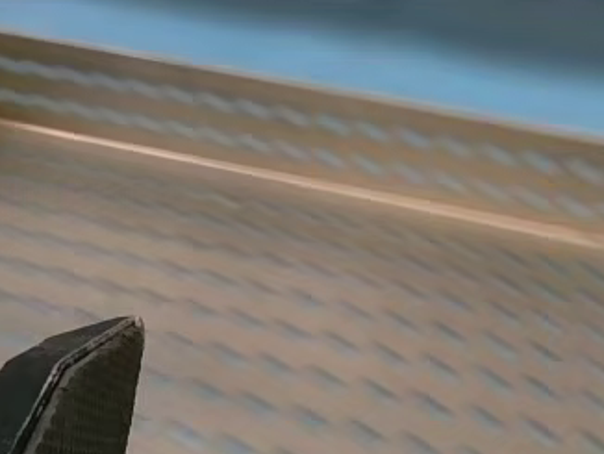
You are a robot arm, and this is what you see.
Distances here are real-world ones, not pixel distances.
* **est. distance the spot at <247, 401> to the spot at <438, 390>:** 2.1 inches
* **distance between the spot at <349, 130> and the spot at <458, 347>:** 3.7 inches
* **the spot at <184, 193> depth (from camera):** 10.7 inches
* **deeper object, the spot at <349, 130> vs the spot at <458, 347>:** The spot at <349, 130>
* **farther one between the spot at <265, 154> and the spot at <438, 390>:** The spot at <265, 154>
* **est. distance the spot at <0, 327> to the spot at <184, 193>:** 3.4 inches
